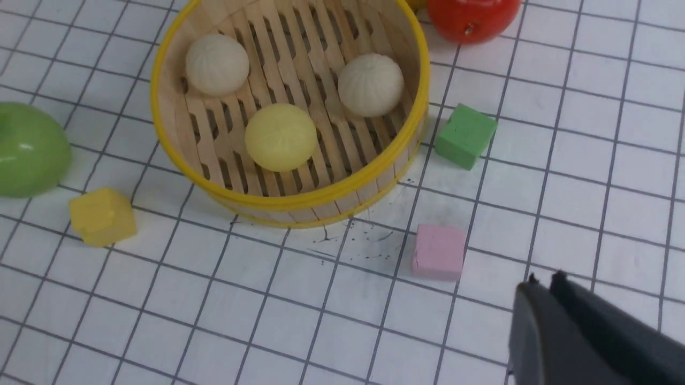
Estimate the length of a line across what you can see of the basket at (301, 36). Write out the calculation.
Physical span: about 21.5 cm
Opposite edges: (152, 113), (426, 113)
Apparent span = 426 - 152 = 274 px
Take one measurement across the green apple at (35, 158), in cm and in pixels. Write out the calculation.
Physical span: about 7.5 cm
Opposite edges: (35, 107), (35, 195)
Apparent span = 195 - 107 = 88 px
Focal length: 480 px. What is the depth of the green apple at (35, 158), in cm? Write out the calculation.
Depth = focal length * physical span / apparent span = 480 * 7.5 / 88 = 40.9 cm
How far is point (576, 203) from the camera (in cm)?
39.0
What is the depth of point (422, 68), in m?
0.367
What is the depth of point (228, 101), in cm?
42.3
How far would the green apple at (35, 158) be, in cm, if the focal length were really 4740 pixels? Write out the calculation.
Depth = focal length * physical span / apparent span = 4740 * 7.5 / 88 = 404.0 cm
